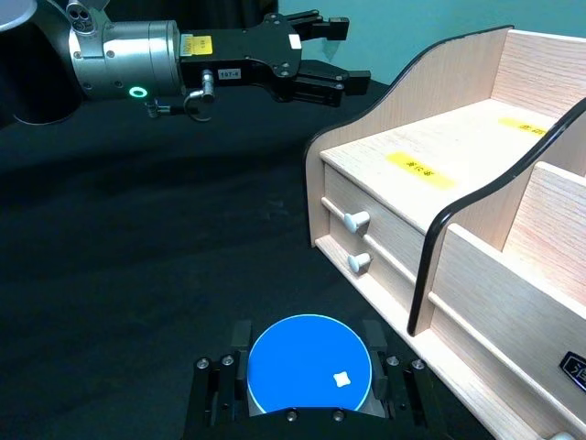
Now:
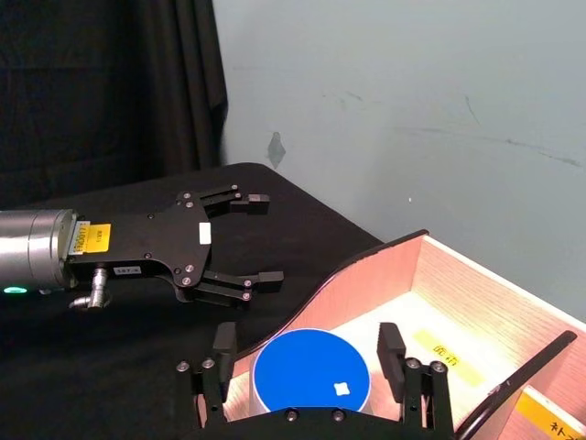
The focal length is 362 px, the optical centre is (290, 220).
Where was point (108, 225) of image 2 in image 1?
[209, 37]
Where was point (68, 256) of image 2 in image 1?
[180, 57]
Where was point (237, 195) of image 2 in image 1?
[318, 18]
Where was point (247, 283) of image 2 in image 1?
[338, 78]
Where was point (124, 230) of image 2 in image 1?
[223, 40]
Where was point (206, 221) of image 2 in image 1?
[294, 33]
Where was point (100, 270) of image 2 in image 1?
[207, 71]
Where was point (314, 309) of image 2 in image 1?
[404, 89]
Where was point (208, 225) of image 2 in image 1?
[296, 35]
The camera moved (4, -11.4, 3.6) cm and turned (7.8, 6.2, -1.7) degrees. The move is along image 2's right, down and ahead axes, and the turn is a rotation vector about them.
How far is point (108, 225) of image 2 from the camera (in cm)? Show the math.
In image 1: (209, 37)
Lens distortion: small
Without the rotation = (209, 37) rotated by (-7.8, -6.2, 1.7) degrees = (177, 88)
Shift in y = 88 - 225 = -137 px
Pixels from centre = 88 - 220 = -132 px
Depth = (focal length · move down - pixels from centre · move ahead) / shift = (362 · (-11.4) - (-132) · 3.6) / (-137) = (-4126.8 - (-475.2)) / (-137) = -3651.6 / (-137) = 26.7 cm
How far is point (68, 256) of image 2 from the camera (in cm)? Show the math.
In image 1: (180, 57)
Lens distortion: small
Without the rotation = (180, 57) rotated by (-7.8, -6.2, 1.7) degrees = (147, 105)
Shift in y = 105 - 256 = -151 px
Pixels from centre = 105 - 220 = -115 px
Depth = (focal length · move down - pixels from centre · move ahead) / shift = (362 · (-11.4) - (-115) · 3.6) / (-151) = (-4126.8 - (-414)) / (-151) = -3712.8 / (-151) = 24.6 cm
